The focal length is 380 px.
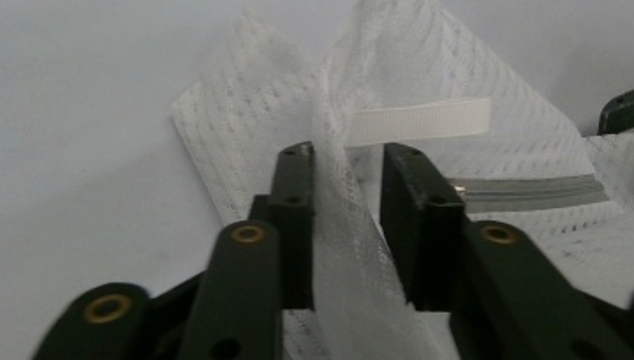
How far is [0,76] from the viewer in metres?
0.129

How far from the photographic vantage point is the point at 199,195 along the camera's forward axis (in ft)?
0.455

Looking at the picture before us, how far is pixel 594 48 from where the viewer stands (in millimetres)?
252

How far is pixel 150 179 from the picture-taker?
0.442ft

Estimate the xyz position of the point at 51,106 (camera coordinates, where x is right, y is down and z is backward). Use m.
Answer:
(-0.093, -0.026, -0.131)

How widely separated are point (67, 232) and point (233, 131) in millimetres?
64

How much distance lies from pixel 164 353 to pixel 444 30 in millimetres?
194

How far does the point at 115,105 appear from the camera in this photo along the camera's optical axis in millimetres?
138

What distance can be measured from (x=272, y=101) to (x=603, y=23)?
256mm

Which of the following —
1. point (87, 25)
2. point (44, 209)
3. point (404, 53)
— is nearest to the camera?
point (44, 209)

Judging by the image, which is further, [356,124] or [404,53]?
[404,53]

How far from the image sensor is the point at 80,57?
139 mm

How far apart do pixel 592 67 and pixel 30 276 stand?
0.311 meters

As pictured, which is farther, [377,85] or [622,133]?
[622,133]

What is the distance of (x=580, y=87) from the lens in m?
0.233

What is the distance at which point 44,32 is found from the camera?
0.138 metres

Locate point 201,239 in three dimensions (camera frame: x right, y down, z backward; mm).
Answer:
(-41, 21, -134)
